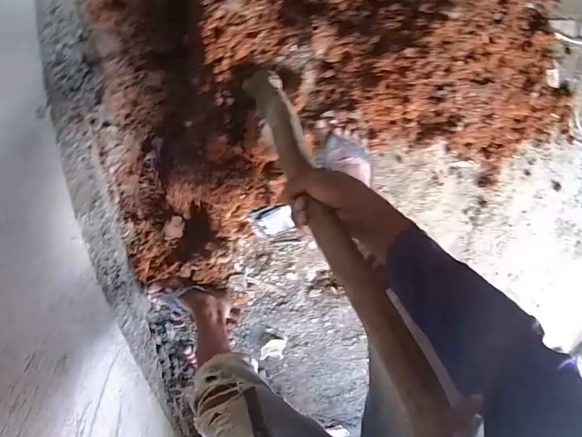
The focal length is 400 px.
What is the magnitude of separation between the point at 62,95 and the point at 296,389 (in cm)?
122.1

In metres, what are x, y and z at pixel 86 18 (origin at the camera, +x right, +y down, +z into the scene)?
(-0.507, -0.480, 0.794)

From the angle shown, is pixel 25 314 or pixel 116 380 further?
pixel 116 380

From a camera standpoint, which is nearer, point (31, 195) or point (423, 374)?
point (423, 374)

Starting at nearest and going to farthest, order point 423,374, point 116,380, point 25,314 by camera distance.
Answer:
point 423,374 < point 25,314 < point 116,380

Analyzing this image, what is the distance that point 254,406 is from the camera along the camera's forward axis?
23.79 inches

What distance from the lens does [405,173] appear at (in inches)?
39.23

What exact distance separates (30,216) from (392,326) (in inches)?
24.40

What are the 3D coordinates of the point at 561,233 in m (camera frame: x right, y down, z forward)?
(0.942, 0.058, 1.171)

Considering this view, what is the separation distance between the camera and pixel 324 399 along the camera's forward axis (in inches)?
56.24

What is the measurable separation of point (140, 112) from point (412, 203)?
78.9 centimetres

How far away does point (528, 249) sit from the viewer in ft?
3.886

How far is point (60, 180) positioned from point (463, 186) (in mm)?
1013

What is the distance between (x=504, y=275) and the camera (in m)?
1.226

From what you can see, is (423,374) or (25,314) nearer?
(423,374)

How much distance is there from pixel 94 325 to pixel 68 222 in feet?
0.807

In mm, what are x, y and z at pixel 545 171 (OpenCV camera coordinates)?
(788, -143, 1058)

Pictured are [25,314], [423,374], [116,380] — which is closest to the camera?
[423,374]

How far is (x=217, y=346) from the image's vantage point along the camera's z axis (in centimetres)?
91.5

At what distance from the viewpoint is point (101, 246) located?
934 mm

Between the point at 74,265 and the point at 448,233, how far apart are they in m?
0.983

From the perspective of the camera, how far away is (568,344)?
5.028ft

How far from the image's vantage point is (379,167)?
0.973 metres
